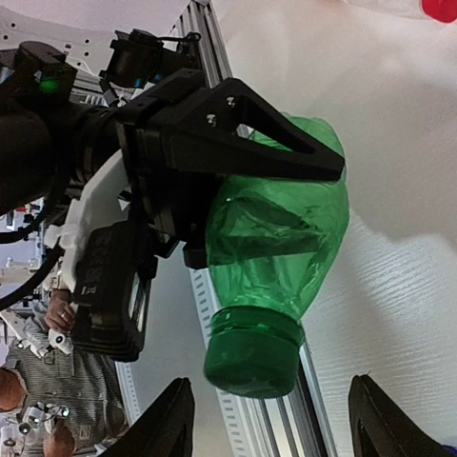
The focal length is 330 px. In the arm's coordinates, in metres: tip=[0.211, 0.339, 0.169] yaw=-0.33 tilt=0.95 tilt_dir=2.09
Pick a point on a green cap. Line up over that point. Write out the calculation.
Green cap: pixel (251, 362)
Spot straight below the gripper: (271, 394)
Gap right in the picture ≈ 0.002 m
Gap up in the picture ≈ 0.013 m
Picture right, in the arm's axes = (cos(yaw), sin(yaw)) = (cos(-0.33), sin(-0.33)) = (0.946, -0.324)
Picture up, in the arm's axes = (-sin(yaw), cos(yaw)) = (0.324, 0.946)
Move = gap right · picture right + gap up · picture up = 0.002 · (0.946, -0.324) + 0.013 · (0.324, 0.946) = (0.006, 0.012) m
Target = tip + move = (0.211, 0.339) + (0.006, 0.012) = (0.217, 0.351) m
Distance to move = √(0.006² + 0.012²) = 0.013 m
Lined up before the move (within 0.02 m)? 0.013 < 0.02, so yes
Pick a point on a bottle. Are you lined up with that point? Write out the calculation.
Bottle: pixel (275, 230)
Spot straight below the gripper: (271, 394)
Gap right in the picture ≈ -0.016 m
Gap up in the picture ≈ 0.055 m
Picture right, in the arm's axes = (cos(yaw), sin(yaw)) = (cos(-0.33), sin(-0.33)) = (0.946, -0.324)
Picture up, in the arm's axes = (-sin(yaw), cos(yaw)) = (0.324, 0.946)
Move = gap right · picture right + gap up · picture up = -0.016 · (0.946, -0.324) + 0.055 · (0.324, 0.946) = (0.003, 0.057) m
Target = tip + move = (0.211, 0.339) + (0.003, 0.057) = (0.214, 0.396) m
Distance to move = √(0.003² + 0.057²) = 0.057 m
Lined up (within 0.02 m)? 0.057 ≥ 0.02, so no
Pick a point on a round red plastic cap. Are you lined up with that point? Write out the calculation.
Round red plastic cap: pixel (447, 13)
Spot straight below the gripper: (271, 394)
Gap right in the picture ≈ 0.053 m
Gap up in the picture ≈ 0.213 m
Picture right, in the arm's axes = (cos(yaw), sin(yaw)) = (cos(-0.33), sin(-0.33)) = (0.946, -0.324)
Picture up, in the arm's axes = (-sin(yaw), cos(yaw)) = (0.324, 0.946)
Move = gap right · picture right + gap up · picture up = 0.053 · (0.946, -0.324) + 0.213 · (0.324, 0.946) = (0.119, 0.184) m
Target = tip + move = (0.211, 0.339) + (0.119, 0.184) = (0.330, 0.523) m
Distance to move = √(0.119² + 0.184²) = 0.219 m
Lined up (within 0.02 m)? 0.219 ≥ 0.02, so no
